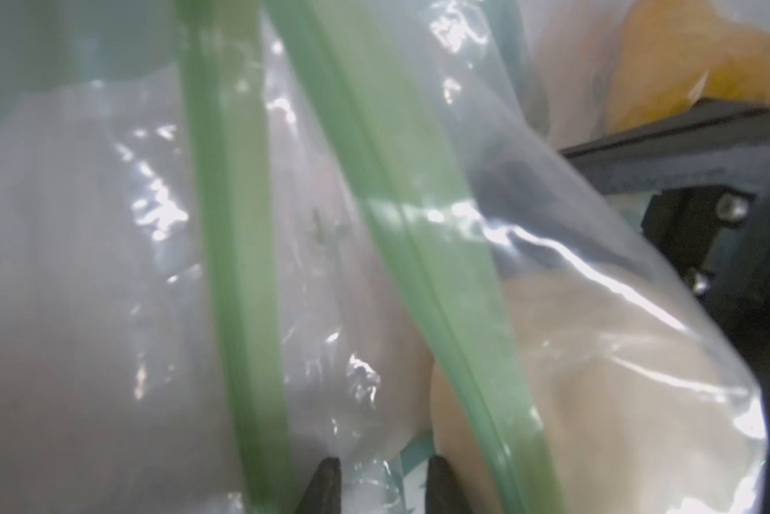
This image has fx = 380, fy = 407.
the pear at (x=615, y=384) above/below tool axis (wrist cam)	up 3 centimetres
lens-to-pear at (x=615, y=384) distance	8 centimetres
